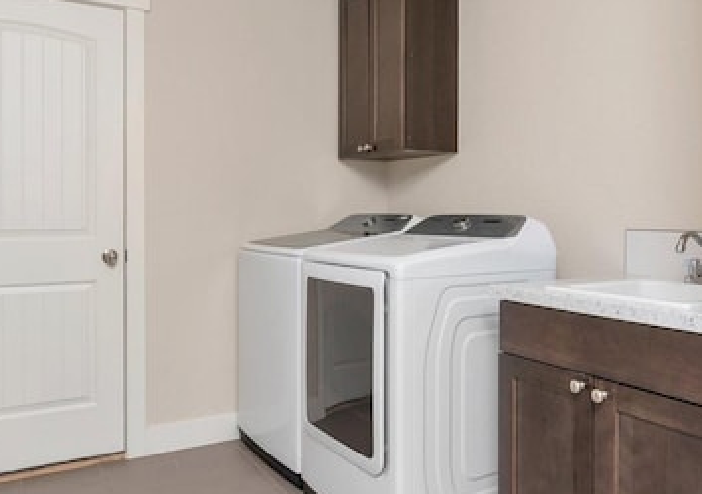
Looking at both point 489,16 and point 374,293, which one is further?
point 489,16

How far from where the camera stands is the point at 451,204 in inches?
117

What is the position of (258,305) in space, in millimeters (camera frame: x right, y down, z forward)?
(-419, 264, 2794)

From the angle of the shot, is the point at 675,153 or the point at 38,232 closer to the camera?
the point at 675,153

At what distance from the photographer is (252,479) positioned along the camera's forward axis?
2617 mm

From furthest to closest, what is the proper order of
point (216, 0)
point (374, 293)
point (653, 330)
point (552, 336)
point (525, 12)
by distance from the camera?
point (216, 0) > point (525, 12) > point (374, 293) > point (552, 336) > point (653, 330)

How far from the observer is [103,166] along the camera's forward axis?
109 inches

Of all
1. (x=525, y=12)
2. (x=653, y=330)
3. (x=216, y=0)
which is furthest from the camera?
(x=216, y=0)

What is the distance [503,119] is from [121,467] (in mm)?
2275

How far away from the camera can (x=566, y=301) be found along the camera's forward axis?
1.62 metres

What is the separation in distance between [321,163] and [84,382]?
156 cm

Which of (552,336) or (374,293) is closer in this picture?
(552,336)

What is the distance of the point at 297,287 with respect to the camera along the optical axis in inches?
97.5

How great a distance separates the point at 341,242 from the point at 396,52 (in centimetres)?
95

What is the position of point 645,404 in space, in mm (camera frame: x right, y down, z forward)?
(686, 366, 1413)

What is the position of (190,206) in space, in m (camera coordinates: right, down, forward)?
(-0.77, -0.19, 2.97)

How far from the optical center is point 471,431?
2030 mm

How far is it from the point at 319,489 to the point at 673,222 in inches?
61.8

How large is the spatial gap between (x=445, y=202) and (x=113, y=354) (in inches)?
67.3

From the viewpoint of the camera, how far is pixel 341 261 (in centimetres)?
218

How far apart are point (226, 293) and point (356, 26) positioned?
1495 millimetres

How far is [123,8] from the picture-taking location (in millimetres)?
2797

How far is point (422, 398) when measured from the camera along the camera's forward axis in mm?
1922
